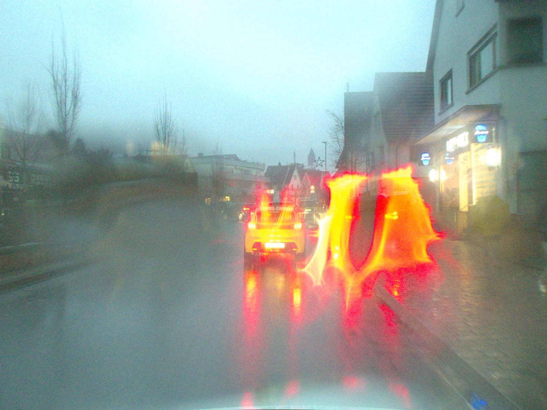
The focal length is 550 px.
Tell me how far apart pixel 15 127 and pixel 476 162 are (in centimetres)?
1844

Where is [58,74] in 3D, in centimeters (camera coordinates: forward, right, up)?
(1599, -622, 359)

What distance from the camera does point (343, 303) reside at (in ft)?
28.0

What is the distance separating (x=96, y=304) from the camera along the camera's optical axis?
8.33 meters

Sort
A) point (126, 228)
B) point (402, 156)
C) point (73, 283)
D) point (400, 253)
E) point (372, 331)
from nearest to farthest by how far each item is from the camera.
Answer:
1. point (372, 331)
2. point (73, 283)
3. point (400, 253)
4. point (126, 228)
5. point (402, 156)

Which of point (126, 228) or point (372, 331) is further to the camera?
point (126, 228)

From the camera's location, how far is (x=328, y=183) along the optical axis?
3042 inches

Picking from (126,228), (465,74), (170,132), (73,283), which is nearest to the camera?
(73,283)

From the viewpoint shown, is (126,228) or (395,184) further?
(395,184)

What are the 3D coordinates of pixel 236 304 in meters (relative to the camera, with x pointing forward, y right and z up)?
(8.49, -0.56, -1.46)

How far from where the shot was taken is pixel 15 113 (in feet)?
75.8

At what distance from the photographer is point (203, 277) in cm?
1139

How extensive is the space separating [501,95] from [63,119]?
1260 centimetres

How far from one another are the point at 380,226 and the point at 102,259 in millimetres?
8324

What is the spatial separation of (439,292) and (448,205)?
1309cm

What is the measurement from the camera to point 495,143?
14.8 metres

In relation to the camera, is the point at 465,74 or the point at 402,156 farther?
the point at 402,156

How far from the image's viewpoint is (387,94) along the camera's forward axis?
37.5 m

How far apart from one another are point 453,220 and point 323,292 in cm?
1219

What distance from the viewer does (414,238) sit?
18.3 m

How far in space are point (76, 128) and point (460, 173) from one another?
503 inches

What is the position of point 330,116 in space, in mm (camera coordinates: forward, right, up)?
(22596, 2329, 3458)

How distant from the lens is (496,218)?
39.6 ft
